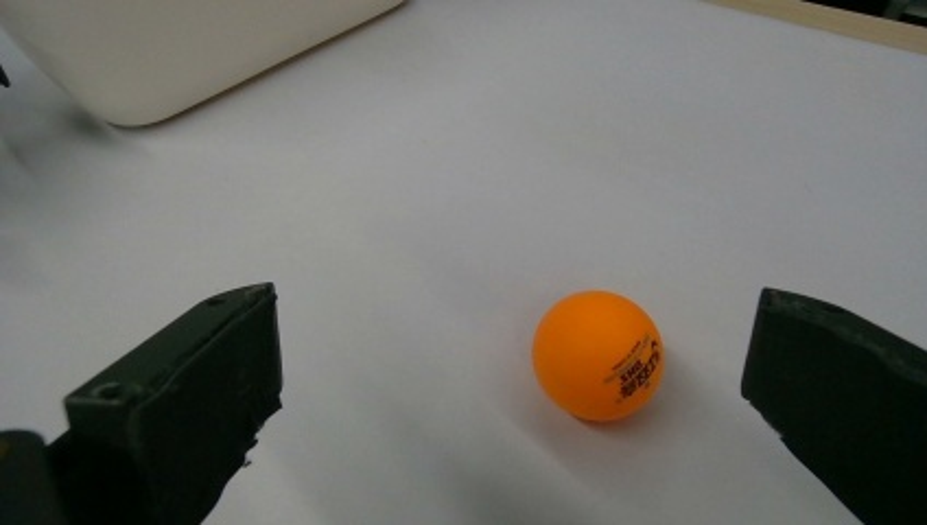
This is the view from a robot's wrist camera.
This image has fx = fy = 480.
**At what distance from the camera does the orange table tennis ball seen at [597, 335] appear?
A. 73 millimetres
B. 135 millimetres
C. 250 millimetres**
B

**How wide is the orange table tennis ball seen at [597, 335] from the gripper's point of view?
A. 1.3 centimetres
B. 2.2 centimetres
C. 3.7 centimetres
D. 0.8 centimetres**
C

